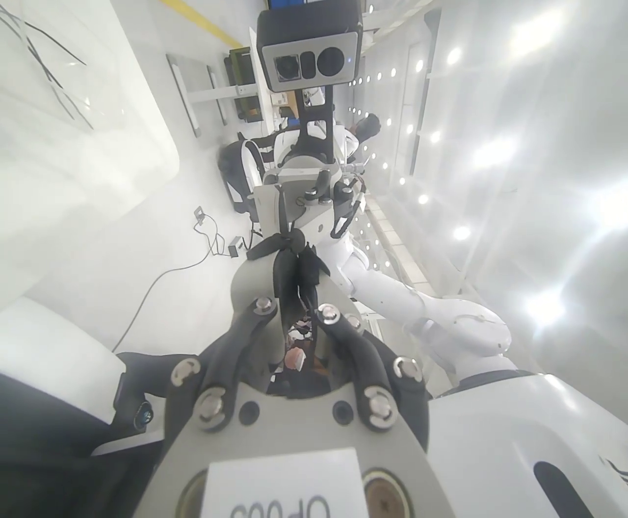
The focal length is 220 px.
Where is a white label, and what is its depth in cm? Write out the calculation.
Position in the image: (284, 483)
Edge pixels: (204, 482), (362, 482)
Apparent size = 362 - 204 = 158 px
Actual size ~ 3.3 cm
Distance = focal length * actual size / apparent size = 220 * 3.3 / 158 = 4.6 cm
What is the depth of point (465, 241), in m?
4.211
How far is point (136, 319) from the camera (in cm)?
108.6
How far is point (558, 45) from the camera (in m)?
2.562
